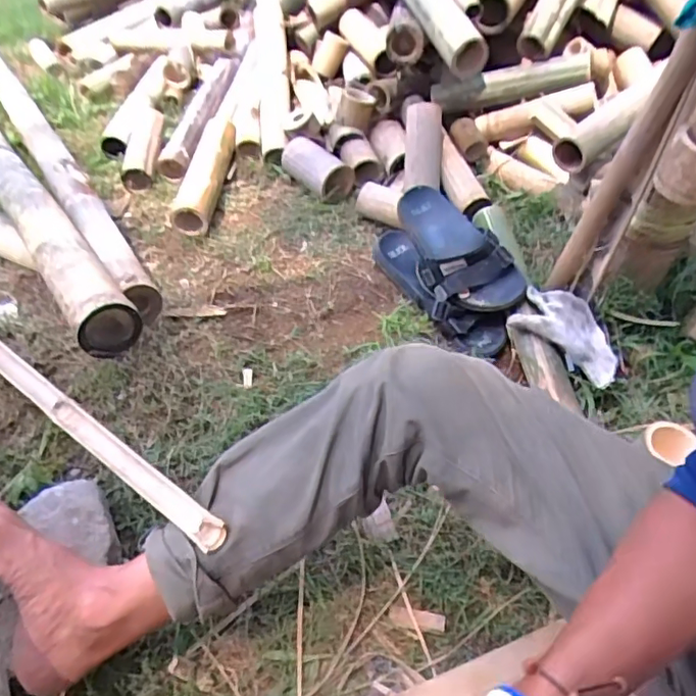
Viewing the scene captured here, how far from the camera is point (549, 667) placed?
325 millimetres

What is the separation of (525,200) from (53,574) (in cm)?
92.4

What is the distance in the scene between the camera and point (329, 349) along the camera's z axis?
0.90m

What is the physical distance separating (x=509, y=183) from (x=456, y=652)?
0.82 meters

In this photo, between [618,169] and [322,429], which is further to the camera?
[618,169]

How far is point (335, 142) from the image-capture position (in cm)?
118.5

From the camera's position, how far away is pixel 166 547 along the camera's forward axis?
1.858ft

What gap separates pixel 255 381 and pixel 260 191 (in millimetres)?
491

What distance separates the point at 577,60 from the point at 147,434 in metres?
1.01

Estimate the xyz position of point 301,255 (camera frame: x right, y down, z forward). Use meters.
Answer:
(-0.082, -0.163, 1.024)

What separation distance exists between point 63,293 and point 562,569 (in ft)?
2.16

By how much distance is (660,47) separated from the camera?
3.988 ft

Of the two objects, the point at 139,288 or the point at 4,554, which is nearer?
the point at 4,554

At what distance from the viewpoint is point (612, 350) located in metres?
0.90

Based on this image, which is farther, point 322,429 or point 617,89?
point 617,89

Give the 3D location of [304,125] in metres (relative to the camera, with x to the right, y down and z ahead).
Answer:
(-0.090, -0.462, 1.204)

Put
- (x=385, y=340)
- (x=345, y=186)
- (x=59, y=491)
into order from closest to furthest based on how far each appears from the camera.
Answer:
1. (x=59, y=491)
2. (x=385, y=340)
3. (x=345, y=186)

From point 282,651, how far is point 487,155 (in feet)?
3.05

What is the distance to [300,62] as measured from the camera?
4.480 ft

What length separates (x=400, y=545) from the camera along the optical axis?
2.447ft

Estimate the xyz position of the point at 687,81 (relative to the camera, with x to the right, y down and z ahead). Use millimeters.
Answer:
(375, -295, 642)

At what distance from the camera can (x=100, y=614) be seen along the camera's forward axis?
0.56 m

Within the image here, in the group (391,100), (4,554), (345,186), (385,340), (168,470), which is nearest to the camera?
(4,554)
